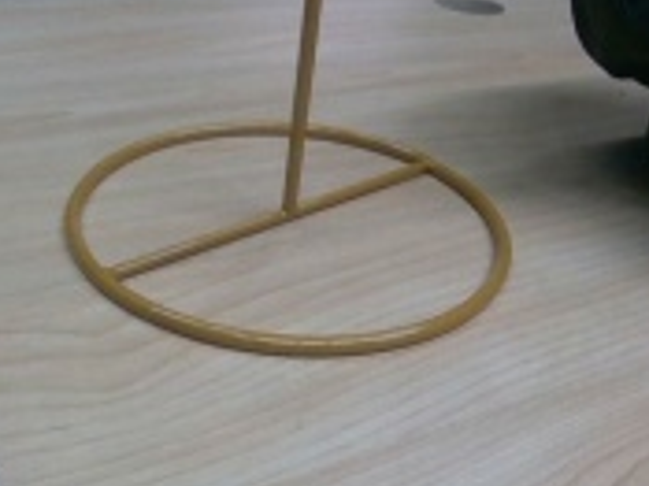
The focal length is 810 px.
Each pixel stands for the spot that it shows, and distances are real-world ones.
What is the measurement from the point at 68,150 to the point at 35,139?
0.71 inches

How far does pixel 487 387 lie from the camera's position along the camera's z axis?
0.751ft

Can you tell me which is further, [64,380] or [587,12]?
[587,12]

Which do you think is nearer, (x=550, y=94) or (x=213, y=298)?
(x=213, y=298)

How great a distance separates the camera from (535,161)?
36.9cm

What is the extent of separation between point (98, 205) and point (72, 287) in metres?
0.05

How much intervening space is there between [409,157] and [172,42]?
182 millimetres

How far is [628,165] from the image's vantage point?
37.7 cm

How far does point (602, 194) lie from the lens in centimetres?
34.8

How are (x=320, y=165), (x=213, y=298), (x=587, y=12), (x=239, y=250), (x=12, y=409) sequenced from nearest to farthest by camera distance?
(x=12, y=409), (x=213, y=298), (x=239, y=250), (x=587, y=12), (x=320, y=165)

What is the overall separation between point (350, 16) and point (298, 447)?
1.305ft

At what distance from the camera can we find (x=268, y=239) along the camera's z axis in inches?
11.32

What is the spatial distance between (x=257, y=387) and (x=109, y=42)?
0.30 metres

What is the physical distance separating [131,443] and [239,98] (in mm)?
239

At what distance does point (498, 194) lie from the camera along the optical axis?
336 mm

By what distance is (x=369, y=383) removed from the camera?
0.738 feet

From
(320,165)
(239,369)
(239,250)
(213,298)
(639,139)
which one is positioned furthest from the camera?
(639,139)

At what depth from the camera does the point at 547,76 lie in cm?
47.8

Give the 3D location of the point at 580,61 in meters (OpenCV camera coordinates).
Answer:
(0.155, -0.110, 0.507)

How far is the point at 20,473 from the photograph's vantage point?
184 mm

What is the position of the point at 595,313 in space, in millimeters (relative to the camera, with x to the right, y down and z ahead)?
(89, 24, 267)

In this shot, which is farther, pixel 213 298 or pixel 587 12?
pixel 587 12

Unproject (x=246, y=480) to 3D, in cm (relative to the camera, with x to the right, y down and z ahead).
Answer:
(-1.9, 5.7, 18.9)
